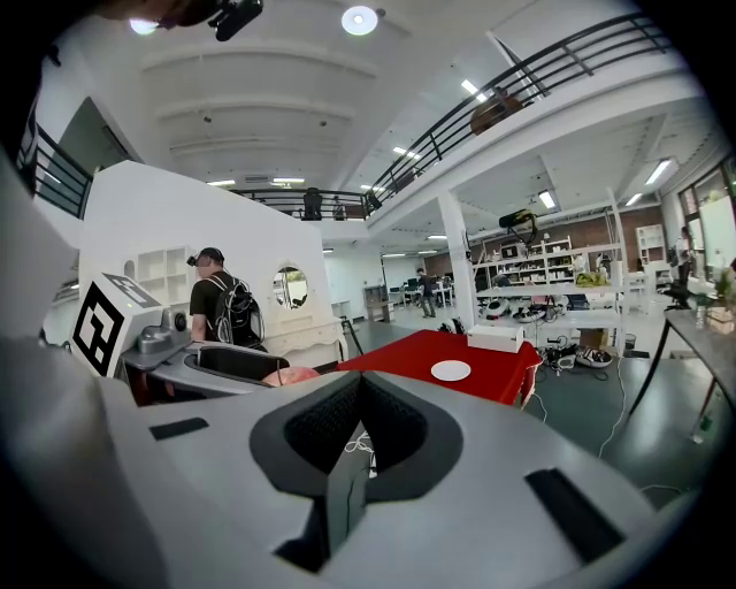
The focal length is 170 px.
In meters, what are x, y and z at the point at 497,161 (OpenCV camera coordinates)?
(1.655, -1.602, 1.574)

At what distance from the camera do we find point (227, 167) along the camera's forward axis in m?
4.42

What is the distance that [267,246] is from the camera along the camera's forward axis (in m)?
2.03

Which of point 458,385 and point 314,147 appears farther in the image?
point 314,147

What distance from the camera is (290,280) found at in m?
2.18

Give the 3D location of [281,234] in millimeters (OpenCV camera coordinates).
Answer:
(-1132, -740, 2148)

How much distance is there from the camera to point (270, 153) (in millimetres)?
4531

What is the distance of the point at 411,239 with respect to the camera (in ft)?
18.84

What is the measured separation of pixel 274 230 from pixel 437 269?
6411 millimetres

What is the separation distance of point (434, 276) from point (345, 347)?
17.982ft

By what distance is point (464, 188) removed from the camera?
89.36 inches

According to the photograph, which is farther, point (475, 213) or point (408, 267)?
point (408, 267)

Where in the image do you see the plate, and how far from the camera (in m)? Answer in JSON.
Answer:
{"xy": [452, 371], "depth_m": 0.612}

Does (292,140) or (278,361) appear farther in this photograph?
(292,140)

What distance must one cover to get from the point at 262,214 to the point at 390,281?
5000mm

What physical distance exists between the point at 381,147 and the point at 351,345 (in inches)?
251.85

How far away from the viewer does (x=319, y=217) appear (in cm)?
425.6

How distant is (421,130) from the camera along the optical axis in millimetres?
4299
